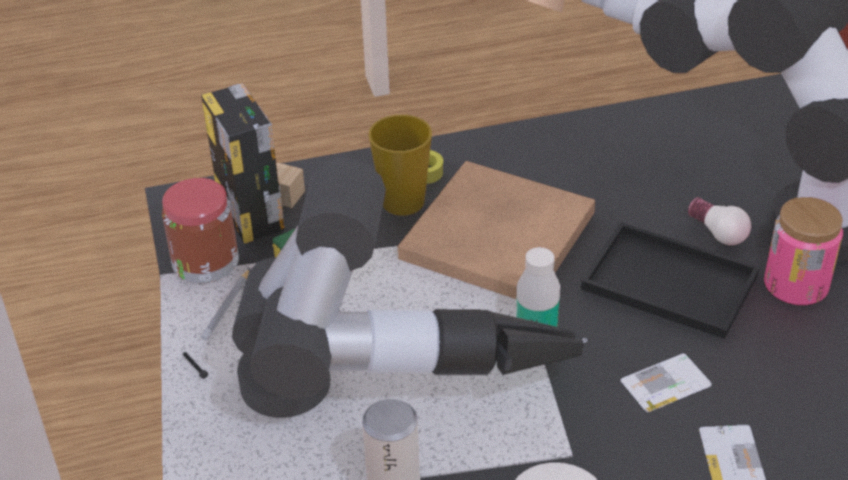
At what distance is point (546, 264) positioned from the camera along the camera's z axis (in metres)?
1.400

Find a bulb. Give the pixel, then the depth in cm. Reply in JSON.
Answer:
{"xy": [722, 221], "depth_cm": 160.5}

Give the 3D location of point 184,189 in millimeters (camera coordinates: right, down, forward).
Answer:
(-283, -60, 1562)

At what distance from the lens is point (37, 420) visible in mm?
1935

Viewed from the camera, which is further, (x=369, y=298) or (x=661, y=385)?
(x=369, y=298)

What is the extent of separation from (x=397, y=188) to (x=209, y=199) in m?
0.242

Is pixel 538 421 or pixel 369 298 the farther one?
pixel 369 298

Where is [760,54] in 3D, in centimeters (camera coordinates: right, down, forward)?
(38.6, -21.3, 151.6)

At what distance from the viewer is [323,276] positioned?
4.170ft

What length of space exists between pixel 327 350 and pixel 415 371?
9.9 centimetres

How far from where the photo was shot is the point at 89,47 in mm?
3553

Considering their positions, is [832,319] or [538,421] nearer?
[538,421]

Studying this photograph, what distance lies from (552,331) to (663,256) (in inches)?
11.50

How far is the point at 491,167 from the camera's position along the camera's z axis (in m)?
1.757

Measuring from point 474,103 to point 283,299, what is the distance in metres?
2.091

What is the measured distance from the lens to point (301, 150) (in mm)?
3193

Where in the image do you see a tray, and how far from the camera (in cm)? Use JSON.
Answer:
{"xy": [671, 279], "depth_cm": 158.4}

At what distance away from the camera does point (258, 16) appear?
11.980 feet

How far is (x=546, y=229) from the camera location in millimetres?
1624
